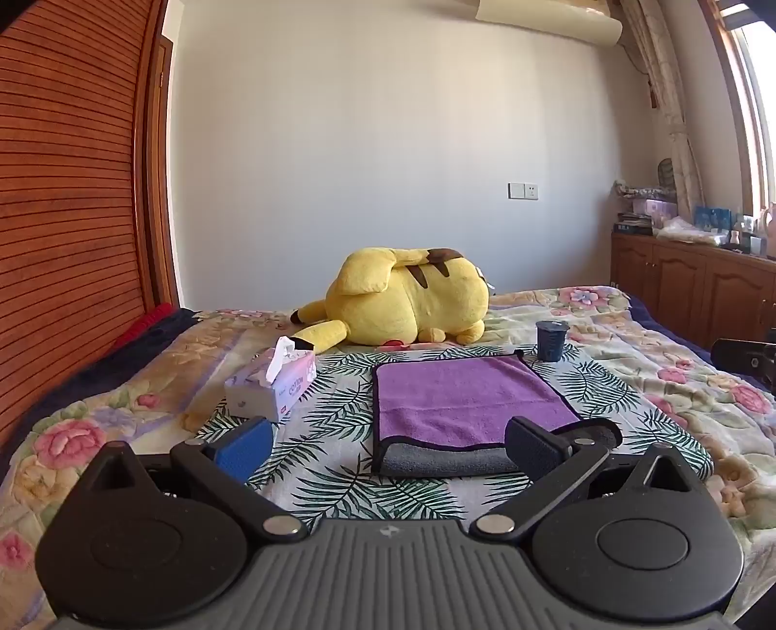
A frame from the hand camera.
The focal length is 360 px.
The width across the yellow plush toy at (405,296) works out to 0.202 m.
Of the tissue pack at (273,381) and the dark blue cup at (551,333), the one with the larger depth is the dark blue cup.
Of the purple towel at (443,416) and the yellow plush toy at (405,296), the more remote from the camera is the yellow plush toy.
